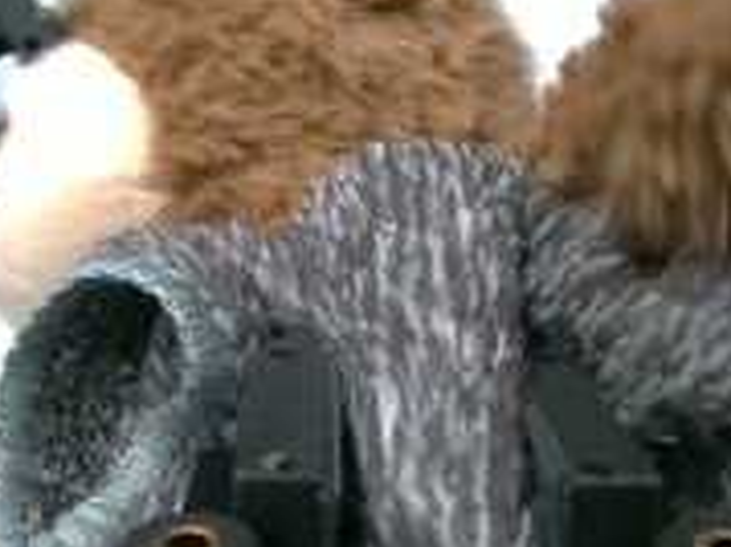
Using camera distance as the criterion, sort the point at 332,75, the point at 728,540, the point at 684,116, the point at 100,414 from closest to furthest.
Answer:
1. the point at 728,540
2. the point at 684,116
3. the point at 100,414
4. the point at 332,75

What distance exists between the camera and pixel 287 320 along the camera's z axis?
107 millimetres

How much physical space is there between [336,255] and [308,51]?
77 mm

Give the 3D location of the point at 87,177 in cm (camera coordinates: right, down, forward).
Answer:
(-5.1, -1.8, 16.2)

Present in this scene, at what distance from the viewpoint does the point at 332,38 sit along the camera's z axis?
7.20 inches

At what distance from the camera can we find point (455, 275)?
0.10m

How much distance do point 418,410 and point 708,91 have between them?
47 millimetres

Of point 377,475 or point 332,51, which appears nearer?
point 377,475

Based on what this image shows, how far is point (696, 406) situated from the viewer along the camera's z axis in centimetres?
9.6

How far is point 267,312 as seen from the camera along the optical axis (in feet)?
0.36

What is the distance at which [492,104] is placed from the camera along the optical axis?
184 millimetres

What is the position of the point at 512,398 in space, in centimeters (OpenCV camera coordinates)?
(1.4, 1.2, 8.8)

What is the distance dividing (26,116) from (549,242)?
0.11 m

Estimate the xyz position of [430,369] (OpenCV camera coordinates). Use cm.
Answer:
(0.6, 1.0, 8.9)

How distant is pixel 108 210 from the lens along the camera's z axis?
0.16 metres

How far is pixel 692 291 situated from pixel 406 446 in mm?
39

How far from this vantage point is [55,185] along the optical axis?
0.16 meters

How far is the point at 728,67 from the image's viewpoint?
0.320ft

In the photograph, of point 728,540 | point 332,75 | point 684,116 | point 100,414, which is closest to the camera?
point 728,540

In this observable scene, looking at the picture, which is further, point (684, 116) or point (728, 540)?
point (684, 116)

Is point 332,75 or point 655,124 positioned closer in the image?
point 655,124

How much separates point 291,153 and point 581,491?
0.11 meters

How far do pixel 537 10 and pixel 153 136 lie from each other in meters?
0.24
